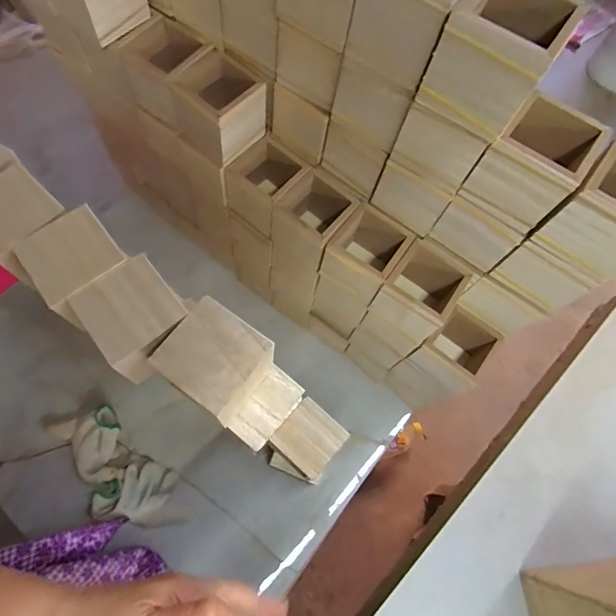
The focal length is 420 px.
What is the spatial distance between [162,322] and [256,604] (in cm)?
26.0

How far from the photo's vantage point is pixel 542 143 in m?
0.48

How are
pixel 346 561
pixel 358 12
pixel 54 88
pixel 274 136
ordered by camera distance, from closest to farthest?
pixel 358 12, pixel 274 136, pixel 346 561, pixel 54 88

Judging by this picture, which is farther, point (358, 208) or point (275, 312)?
point (275, 312)

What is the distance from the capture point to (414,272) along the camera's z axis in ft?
2.13

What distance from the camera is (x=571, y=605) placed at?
0.48m

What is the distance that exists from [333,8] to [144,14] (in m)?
0.29

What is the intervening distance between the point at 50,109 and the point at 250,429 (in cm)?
189.4

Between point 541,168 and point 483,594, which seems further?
point 483,594

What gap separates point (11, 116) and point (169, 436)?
1.70 meters

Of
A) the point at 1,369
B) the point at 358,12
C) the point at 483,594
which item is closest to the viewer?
the point at 358,12

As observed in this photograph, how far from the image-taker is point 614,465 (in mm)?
660

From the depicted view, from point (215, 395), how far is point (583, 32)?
2.72m

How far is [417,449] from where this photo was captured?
53.45 inches

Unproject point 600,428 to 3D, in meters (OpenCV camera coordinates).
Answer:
(0.447, 0.185, 0.687)

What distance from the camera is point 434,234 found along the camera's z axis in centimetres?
58.6

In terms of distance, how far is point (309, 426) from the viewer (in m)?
0.66

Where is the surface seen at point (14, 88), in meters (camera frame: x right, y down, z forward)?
(-1.230, -0.916, 1.687)

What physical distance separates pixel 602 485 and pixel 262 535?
21.57 inches

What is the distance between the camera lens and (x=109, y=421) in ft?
2.57

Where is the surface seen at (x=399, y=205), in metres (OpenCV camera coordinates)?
(0.121, -0.138, 0.579)

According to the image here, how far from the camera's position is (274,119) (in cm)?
61.7

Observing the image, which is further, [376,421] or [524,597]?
[376,421]
